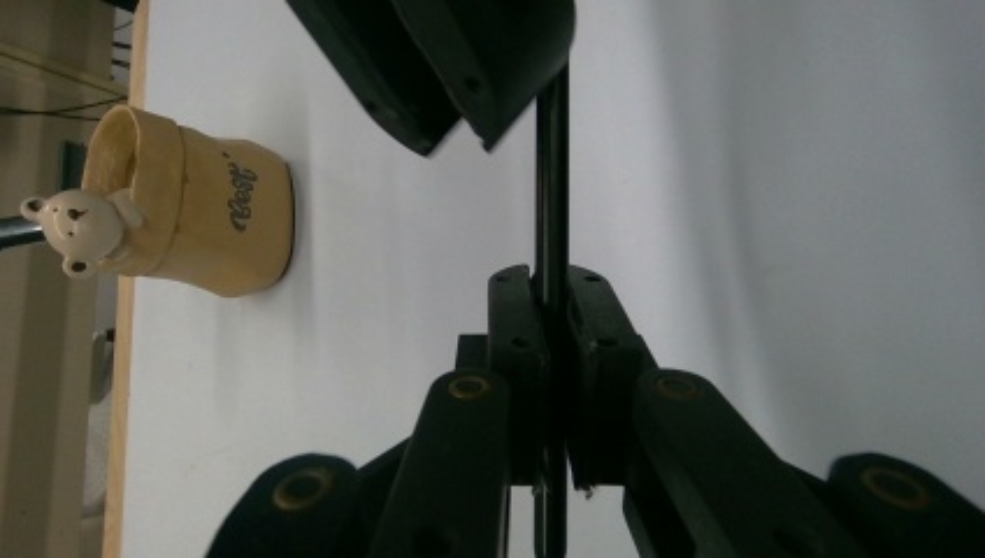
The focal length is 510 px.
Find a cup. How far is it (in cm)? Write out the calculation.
Pixel: (191, 203)
Endpoints: (151, 278), (170, 119)
Apparent span = √((170 - 151)² + (278 - 119)²) = 160 px
Physical span ≈ 7.5 cm
Distance from the camera = focal length · physical span / apparent span = 510 · 7.5 / 160 = 23.9 cm
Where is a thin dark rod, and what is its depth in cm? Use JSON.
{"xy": [554, 175], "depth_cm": 8.0}
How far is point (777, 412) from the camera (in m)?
0.137
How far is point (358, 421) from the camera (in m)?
0.232
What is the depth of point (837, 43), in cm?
13.6
